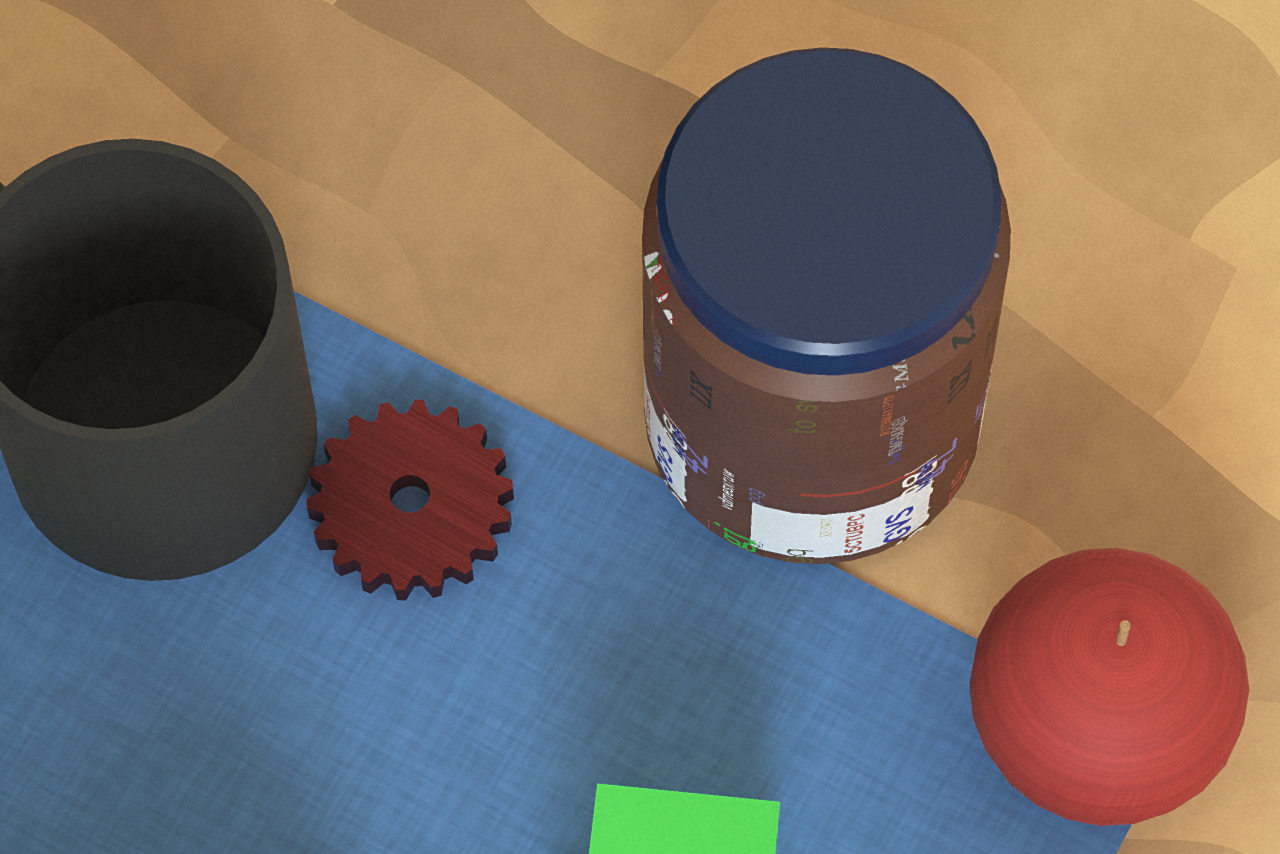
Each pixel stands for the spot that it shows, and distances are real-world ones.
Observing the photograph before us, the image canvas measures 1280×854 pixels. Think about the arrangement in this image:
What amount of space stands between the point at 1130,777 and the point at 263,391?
22.6cm

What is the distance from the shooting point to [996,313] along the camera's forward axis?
3.306 feet

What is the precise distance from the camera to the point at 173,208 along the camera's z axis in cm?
106.2

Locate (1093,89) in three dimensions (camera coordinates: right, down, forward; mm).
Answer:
(121, -90, 1142)

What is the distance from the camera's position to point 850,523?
1.057 metres

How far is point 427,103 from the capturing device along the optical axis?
3.745ft

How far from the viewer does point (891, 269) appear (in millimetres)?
979

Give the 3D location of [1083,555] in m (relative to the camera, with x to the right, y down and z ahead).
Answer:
(0.107, 0.031, 1.032)

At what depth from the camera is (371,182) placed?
113.2cm

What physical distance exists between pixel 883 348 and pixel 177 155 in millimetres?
185

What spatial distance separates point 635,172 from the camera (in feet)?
3.716

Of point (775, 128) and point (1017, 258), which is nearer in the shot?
point (775, 128)

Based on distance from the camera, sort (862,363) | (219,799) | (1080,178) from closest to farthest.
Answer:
1. (862,363)
2. (219,799)
3. (1080,178)

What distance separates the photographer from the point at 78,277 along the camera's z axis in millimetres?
1087

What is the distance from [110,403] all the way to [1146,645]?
278mm

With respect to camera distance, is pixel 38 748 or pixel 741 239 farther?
pixel 38 748

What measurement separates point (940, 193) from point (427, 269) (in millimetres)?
184
